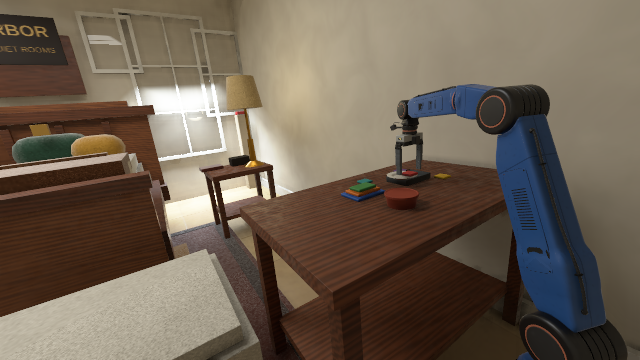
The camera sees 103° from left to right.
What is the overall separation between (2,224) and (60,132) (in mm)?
1824

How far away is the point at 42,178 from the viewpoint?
52.22 inches

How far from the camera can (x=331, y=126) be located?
245.4 cm

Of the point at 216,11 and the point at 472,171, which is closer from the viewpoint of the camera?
the point at 472,171

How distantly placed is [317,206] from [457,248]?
43.13 inches

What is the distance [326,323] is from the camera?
119.1cm

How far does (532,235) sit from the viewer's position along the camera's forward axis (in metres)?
0.61

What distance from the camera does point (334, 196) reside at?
1.14m

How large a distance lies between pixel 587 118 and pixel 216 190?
2493mm

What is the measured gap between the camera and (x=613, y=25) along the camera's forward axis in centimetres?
90.9

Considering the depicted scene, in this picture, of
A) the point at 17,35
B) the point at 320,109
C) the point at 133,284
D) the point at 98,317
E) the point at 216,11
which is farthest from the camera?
the point at 216,11

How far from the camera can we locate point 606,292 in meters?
1.08

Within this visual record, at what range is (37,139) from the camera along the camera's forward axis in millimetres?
2180

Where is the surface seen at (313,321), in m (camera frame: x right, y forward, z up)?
(-0.031, 1.209, -0.668)

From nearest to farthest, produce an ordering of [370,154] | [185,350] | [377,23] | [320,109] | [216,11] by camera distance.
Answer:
[185,350]
[377,23]
[370,154]
[320,109]
[216,11]

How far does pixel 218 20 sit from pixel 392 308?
14.624ft

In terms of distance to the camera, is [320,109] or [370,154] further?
[320,109]

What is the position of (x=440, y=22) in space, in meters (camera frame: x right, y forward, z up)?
(0.659, 1.402, 0.861)

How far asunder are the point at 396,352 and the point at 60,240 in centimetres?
168.1

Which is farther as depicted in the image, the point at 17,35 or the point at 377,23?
the point at 17,35

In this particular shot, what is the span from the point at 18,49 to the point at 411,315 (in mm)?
4534

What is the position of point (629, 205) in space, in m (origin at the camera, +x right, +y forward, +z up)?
(1.171, 0.970, -0.096)

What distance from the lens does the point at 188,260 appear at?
1.27 m
